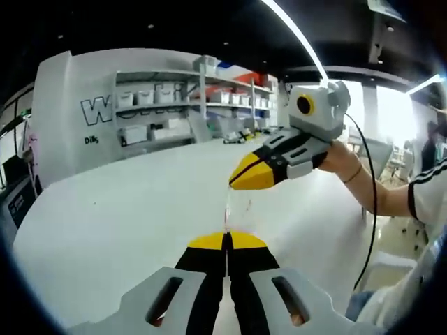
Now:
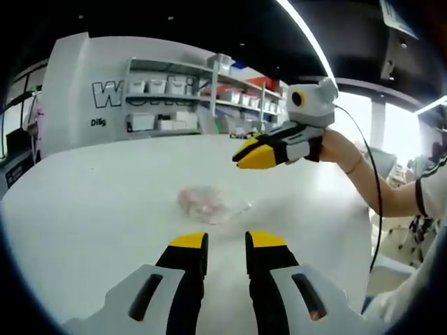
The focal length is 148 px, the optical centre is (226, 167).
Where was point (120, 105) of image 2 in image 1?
[111, 119]
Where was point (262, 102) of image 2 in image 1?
[252, 99]
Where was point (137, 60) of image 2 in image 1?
[122, 73]
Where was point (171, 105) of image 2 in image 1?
[162, 113]
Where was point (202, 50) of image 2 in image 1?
[187, 54]
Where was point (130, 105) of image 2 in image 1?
[121, 119]
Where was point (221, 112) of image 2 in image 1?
[212, 113]
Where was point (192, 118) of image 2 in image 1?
[184, 124]
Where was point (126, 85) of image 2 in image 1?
[115, 99]
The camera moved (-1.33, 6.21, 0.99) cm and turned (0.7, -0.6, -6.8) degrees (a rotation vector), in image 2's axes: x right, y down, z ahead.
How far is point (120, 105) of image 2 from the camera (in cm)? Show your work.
In image 1: (111, 119)
Lens distortion: too large to triangulate
Depth ≈ 206.9 cm
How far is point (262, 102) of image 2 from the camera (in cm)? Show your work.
In image 1: (252, 99)
Lens distortion: too large to triangulate
Depth ≈ 330.2 cm
